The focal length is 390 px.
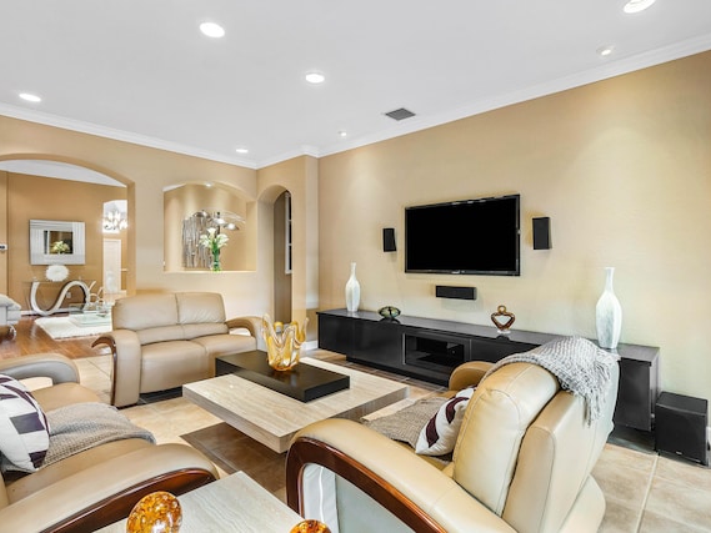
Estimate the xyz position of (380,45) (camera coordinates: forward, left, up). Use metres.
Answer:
(2.84, -0.18, 1.59)

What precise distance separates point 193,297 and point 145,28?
99.4 inches

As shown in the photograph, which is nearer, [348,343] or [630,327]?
[630,327]

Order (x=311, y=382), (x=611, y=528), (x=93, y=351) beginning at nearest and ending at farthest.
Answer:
(x=611, y=528)
(x=311, y=382)
(x=93, y=351)

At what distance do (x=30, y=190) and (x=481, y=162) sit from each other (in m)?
9.34

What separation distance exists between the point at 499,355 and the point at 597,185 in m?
1.58

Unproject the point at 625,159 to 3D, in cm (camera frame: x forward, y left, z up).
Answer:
(303, -208, 83)

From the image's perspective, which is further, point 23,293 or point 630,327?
point 23,293

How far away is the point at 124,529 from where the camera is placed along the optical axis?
99 cm

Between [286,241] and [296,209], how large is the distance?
1.41m

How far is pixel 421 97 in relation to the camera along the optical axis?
3.74 meters

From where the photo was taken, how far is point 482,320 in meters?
3.87

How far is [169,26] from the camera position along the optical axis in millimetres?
2611

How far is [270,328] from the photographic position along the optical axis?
9.19 feet

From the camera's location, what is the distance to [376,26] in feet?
8.59

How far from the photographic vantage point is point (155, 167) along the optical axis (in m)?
5.09

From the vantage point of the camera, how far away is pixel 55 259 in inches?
341

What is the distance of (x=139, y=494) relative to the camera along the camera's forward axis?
1.14 meters

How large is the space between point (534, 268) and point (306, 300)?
2.98m

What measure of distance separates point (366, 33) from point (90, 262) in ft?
30.5

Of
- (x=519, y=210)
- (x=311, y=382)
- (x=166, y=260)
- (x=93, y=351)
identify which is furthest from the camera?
(x=166, y=260)

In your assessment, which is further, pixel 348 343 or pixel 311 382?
pixel 348 343

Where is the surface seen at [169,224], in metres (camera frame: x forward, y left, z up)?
(7.70, 3.63, 0.83)
